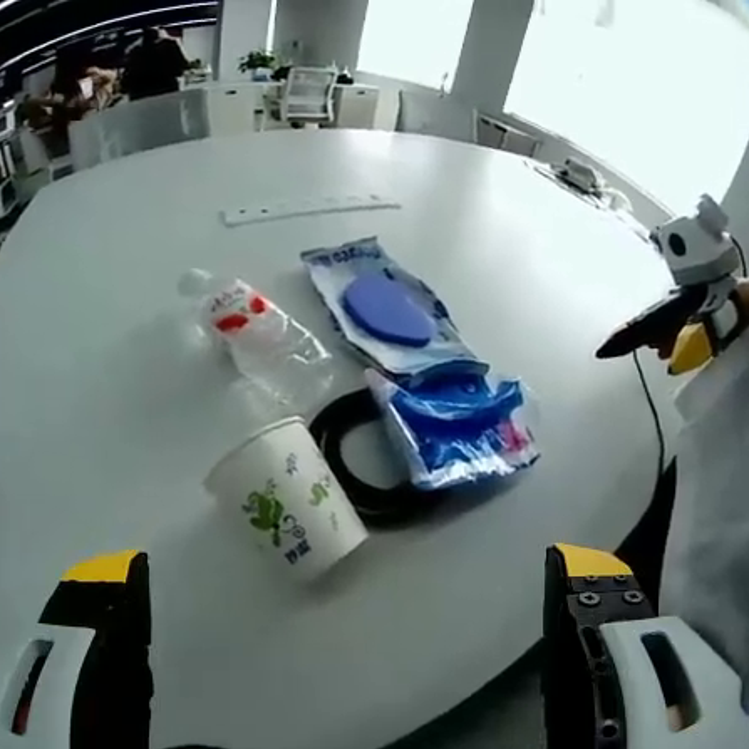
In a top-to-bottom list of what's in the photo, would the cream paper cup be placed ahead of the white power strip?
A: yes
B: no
B
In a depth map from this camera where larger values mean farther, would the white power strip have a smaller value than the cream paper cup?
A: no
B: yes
A
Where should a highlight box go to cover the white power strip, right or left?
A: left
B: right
A
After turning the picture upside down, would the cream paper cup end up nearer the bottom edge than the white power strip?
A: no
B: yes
A
